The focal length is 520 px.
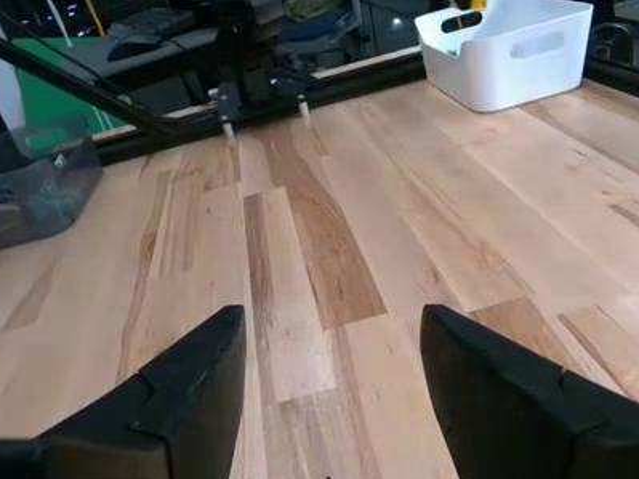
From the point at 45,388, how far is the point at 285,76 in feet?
1.724

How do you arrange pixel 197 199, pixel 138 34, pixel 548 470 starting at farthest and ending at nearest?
pixel 138 34 → pixel 197 199 → pixel 548 470

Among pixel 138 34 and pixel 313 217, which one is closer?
pixel 313 217

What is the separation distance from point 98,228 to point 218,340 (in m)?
0.506

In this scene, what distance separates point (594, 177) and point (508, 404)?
40.3cm

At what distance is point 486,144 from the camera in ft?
1.676

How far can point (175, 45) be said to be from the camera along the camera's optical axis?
106.6 cm

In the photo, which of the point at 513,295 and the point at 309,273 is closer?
the point at 513,295

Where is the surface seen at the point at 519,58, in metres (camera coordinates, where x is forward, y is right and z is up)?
(0.541, 0.205, 0.187)

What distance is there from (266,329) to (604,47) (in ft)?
1.752

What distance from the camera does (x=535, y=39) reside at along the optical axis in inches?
20.99

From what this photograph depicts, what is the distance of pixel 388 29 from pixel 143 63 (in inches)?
104.84

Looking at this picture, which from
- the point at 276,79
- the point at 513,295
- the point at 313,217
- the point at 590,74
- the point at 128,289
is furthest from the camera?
the point at 276,79

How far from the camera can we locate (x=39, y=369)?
35.9 centimetres

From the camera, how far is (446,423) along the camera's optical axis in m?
0.095

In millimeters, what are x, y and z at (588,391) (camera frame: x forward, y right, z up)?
(70, 36, -20)

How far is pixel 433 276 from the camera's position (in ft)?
1.169

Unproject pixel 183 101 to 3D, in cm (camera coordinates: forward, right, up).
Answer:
(109.3, -29.3, 29.6)

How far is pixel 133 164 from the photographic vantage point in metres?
0.692

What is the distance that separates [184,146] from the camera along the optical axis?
27.91 inches

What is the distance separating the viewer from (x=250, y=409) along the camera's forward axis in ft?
0.952

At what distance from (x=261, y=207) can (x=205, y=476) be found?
17.09 inches

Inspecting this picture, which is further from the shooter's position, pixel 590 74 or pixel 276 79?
pixel 276 79
